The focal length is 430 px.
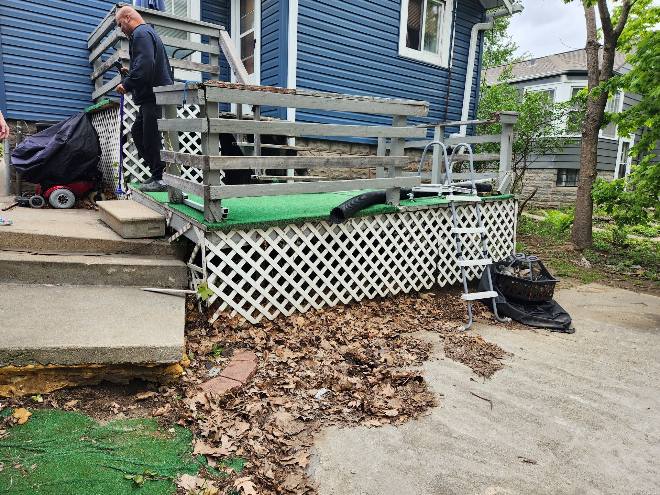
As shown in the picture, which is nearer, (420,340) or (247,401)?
(247,401)

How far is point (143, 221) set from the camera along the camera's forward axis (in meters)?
3.92

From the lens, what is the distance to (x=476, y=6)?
9.79m

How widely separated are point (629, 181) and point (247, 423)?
8082 mm

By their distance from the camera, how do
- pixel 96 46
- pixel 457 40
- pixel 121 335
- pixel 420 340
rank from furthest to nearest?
pixel 457 40
pixel 96 46
pixel 420 340
pixel 121 335

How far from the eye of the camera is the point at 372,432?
256cm

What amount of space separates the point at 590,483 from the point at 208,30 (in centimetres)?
673

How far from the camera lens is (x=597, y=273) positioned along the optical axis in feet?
22.9

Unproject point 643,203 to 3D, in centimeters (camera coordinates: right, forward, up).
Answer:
(500, 686, 71)

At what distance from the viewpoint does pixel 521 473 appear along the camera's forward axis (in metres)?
2.25

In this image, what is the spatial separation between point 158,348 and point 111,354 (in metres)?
0.26

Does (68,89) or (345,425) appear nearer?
(345,425)

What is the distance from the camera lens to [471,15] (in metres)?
9.77

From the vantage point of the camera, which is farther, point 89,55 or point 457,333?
point 89,55

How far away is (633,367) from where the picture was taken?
3.61 meters

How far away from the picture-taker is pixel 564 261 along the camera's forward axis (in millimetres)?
7742

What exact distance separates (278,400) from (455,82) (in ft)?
29.7

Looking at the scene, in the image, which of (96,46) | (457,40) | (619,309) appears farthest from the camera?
(457,40)

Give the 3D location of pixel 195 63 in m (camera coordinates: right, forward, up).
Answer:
(-1.91, 6.07, 2.60)

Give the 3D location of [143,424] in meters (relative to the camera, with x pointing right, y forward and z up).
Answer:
(-1.04, 2.40, -0.99)

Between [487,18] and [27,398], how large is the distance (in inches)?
449

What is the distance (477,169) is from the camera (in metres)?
11.4

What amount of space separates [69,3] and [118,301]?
5.90m
